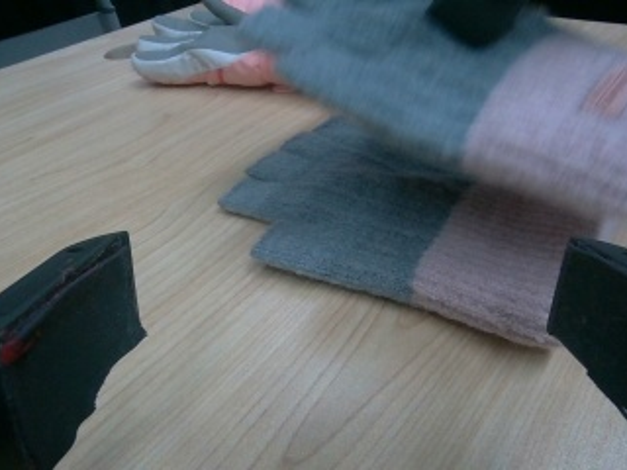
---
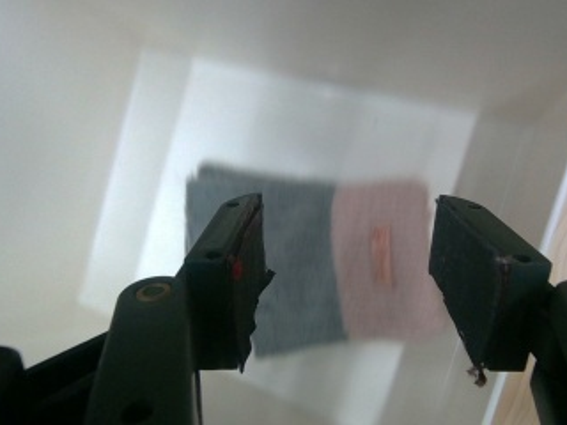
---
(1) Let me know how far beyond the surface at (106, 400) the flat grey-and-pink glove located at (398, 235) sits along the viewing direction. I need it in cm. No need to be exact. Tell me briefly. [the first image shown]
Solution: 3 centimeters farther.
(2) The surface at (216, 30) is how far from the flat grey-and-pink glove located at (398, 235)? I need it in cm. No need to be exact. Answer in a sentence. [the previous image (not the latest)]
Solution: It comes to 24 centimeters.
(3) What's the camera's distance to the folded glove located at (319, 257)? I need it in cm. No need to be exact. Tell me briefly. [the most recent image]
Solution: Roughly 23 centimeters.
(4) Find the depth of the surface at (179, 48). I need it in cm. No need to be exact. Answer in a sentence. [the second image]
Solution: It's 28 centimeters away.
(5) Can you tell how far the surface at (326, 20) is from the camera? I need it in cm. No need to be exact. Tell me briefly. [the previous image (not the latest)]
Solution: 16 centimeters.
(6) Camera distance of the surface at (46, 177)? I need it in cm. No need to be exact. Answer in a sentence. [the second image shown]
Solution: It's 26 centimeters away.
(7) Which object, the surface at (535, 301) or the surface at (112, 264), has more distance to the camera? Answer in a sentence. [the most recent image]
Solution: The surface at (112, 264) is further.
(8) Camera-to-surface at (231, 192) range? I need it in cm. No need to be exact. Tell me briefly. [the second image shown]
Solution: Somewhere near 27 centimeters.
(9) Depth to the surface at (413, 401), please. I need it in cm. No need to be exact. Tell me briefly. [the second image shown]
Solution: Roughly 22 centimeters from the viewpoint.
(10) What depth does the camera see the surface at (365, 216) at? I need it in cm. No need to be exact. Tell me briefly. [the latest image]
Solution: Maybe 23 centimeters.
